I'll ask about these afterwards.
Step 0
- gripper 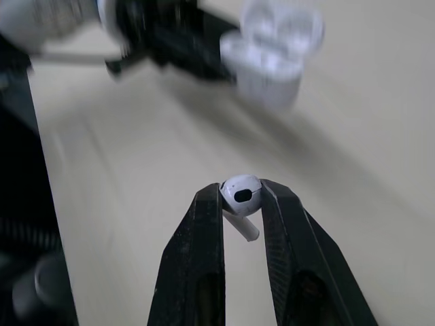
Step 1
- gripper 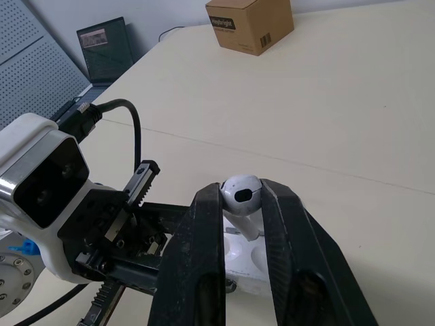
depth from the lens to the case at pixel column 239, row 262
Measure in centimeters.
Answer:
I'd estimate 11.1 cm.
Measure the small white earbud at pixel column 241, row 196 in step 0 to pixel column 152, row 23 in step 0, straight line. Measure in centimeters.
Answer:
roughly 17.3 cm
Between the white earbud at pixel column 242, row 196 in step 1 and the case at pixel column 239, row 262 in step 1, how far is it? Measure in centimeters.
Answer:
approx 3.4 cm
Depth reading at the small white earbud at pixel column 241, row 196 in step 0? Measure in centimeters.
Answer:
The depth is 9.3 cm.
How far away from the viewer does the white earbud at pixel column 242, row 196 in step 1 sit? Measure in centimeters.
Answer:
Roughly 9.4 cm from the viewpoint.
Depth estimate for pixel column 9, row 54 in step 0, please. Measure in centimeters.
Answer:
About 25.3 cm from the camera.
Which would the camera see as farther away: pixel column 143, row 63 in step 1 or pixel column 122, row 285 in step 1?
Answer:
It's pixel column 143, row 63 in step 1.
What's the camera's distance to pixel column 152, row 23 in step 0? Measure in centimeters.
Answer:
About 20.2 cm.
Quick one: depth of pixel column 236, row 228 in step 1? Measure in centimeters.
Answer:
Its depth is about 10.8 cm.
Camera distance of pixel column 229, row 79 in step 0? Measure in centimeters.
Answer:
About 18.3 cm.
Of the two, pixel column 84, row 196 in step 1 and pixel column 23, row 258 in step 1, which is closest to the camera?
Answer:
Pixel column 84, row 196 in step 1, it seems.
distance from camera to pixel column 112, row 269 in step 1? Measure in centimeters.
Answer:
Around 13.9 cm.
